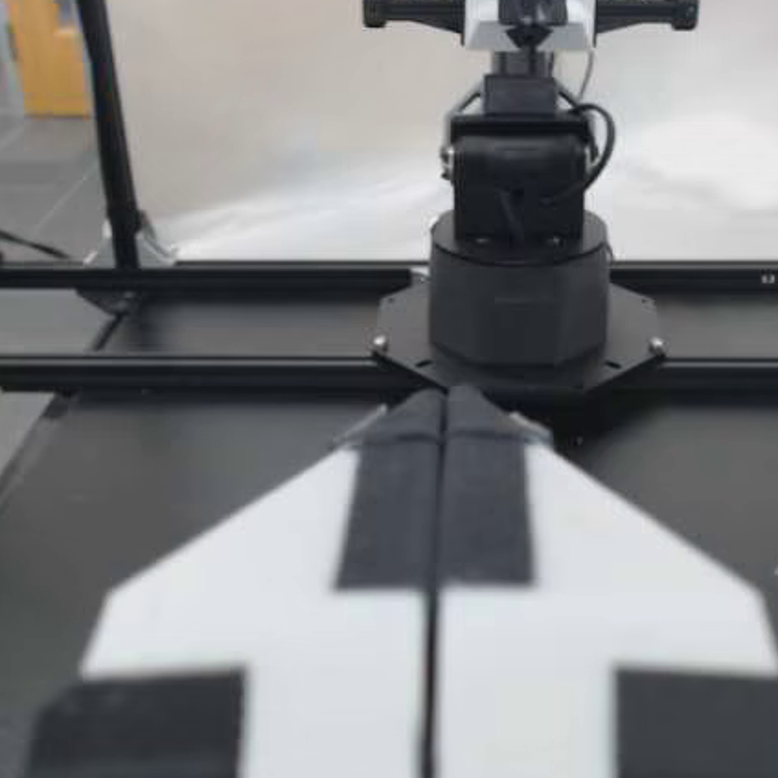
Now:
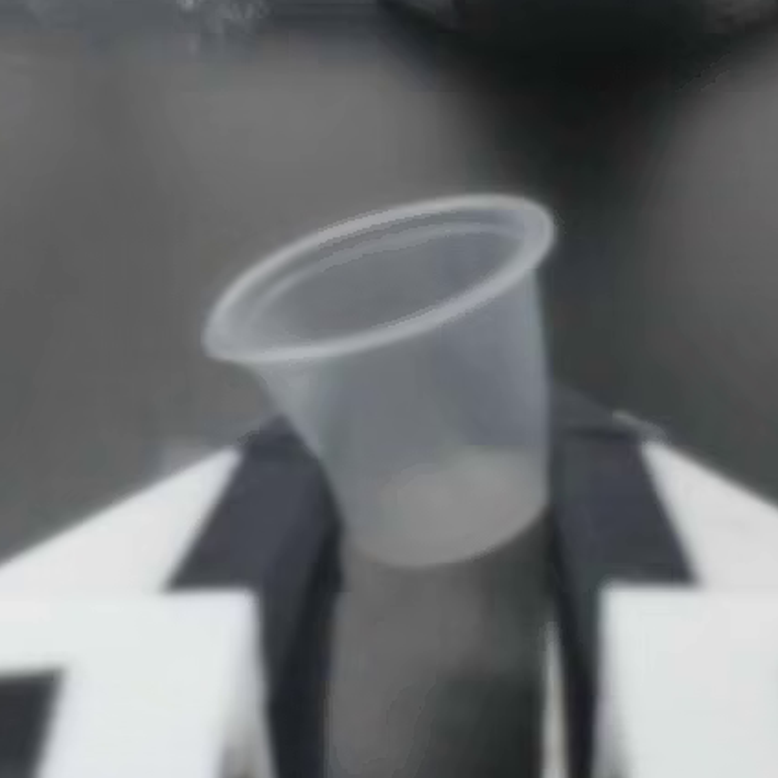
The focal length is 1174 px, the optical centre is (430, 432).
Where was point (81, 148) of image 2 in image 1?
[175, 488]
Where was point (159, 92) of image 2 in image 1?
[223, 446]
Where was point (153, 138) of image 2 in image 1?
[224, 480]
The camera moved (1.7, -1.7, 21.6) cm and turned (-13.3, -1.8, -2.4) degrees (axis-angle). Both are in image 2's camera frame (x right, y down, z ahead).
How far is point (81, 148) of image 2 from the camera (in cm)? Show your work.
Same point in image 1: (175, 488)
Lens distortion: small
Corrected for the turn = (175, 488) rotated by (13.3, 1.8, 2.4) degrees = (213, 203)
Shift in x = 213 − 81 = 132 px
Pixels from centre = 213 − 430 = -217 px
Depth = (focal length × move right − pixels from centre × move ahead) ÷ shift = (1174 × 1.7 − (-217) × 21.6) ÷ 132 = (1995.8 − (-4687.2)) ÷ 132 = 6683 ÷ 132 = 50.6 cm
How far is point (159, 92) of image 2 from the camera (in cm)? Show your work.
Same point in image 1: (223, 446)
Lens distortion: small
Corrected for the turn = (223, 446) rotated by (13.3, 1.8, 2.4) degrees = (262, 162)
Shift in x = 262 − 159 = 103 px
Pixels from centre = 262 − 430 = -168 px
Depth = (focal length × move right − pixels from centre × move ahead) ÷ shift = (1174 × 1.7 − (-168) × 21.6) ÷ 103 = (1995.8 − (-3628.8)) ÷ 103 = 5624.6 ÷ 103 = 54.6 cm
